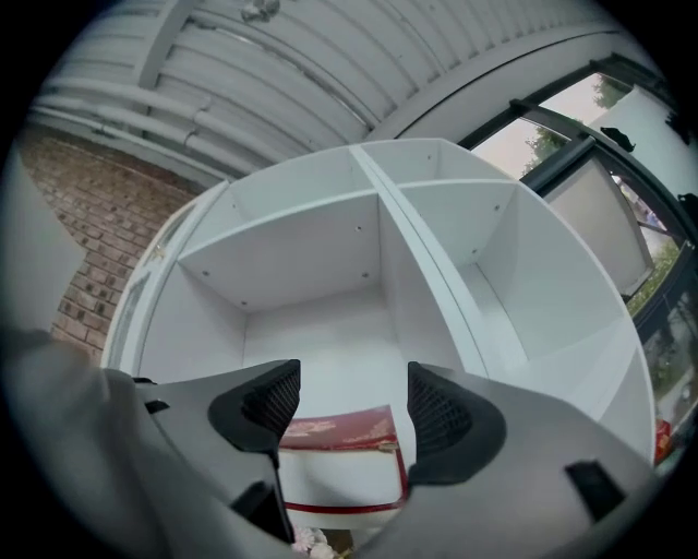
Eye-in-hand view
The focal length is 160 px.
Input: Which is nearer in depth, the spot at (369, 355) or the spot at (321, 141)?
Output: spot at (369, 355)
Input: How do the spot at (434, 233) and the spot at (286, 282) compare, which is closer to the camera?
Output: spot at (434, 233)
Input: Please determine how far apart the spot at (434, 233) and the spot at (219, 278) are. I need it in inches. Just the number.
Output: 18.3
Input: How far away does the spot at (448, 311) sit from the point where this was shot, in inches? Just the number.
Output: 4.6
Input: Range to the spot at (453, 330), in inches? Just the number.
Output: 4.2
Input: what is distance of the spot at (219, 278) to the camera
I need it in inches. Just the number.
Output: 12.0
